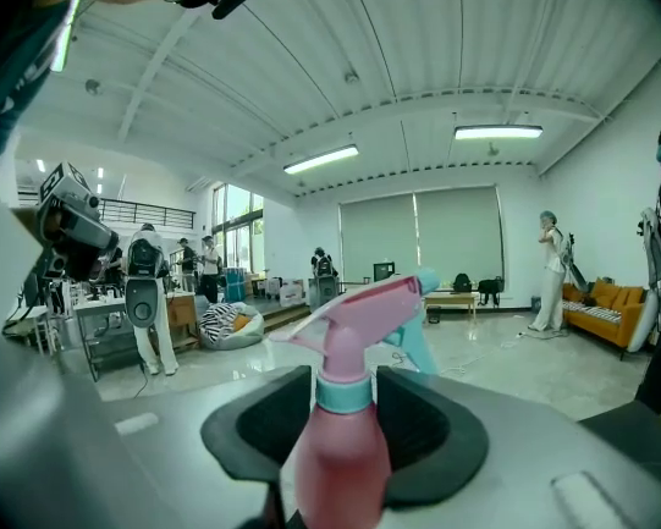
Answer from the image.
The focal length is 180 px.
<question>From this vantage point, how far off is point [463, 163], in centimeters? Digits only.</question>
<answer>301.2</answer>
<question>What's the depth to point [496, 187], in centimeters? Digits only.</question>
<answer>291.8</answer>
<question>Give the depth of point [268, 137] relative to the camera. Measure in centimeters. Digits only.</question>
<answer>247.0</answer>
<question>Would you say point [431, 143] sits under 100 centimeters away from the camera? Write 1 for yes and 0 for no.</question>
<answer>0</answer>
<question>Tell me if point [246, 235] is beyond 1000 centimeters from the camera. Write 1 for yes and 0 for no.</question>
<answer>0</answer>
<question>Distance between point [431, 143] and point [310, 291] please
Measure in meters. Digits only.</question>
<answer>3.742</answer>
